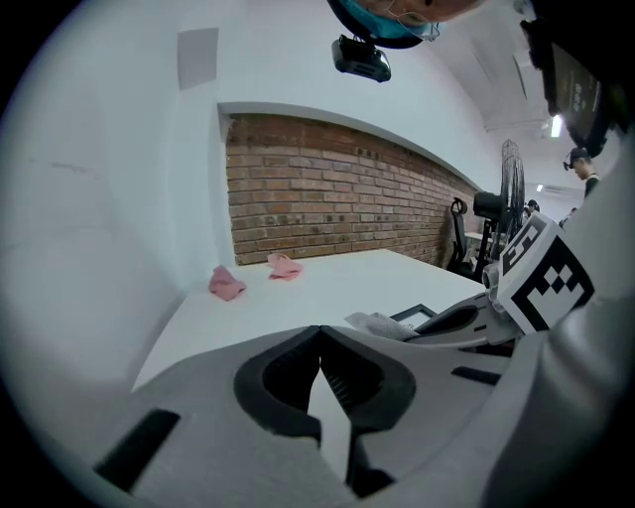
Measured from the camera, the closer of pixel column 252, row 289 and pixel column 378, row 341 is pixel column 378, row 341.
Measured from the camera, the closer of pixel column 437, row 151 and pixel column 436, row 229 is pixel column 437, row 151.
Measured from the camera, the closer of pixel column 189, row 276 and pixel column 329, row 119 is pixel column 189, row 276.
The range from the camera to pixel column 415, row 243 is 1142 millimetres.
The Euclidean distance from pixel column 437, row 151 to pixel column 436, row 229 measures 726 millimetres.
The 3D distance between pixel column 378, row 341 and pixel column 329, row 119 comes to 878 millimetres.
